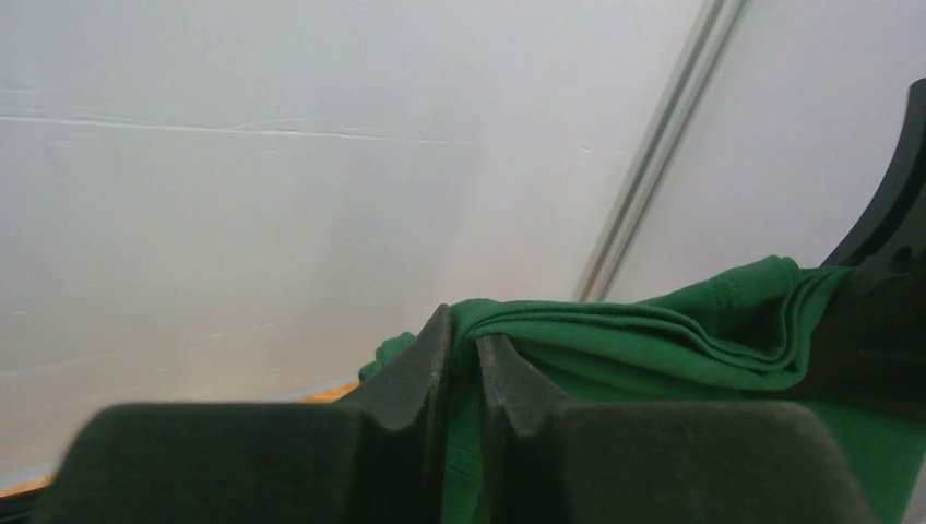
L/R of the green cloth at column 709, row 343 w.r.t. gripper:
right
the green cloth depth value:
147 mm
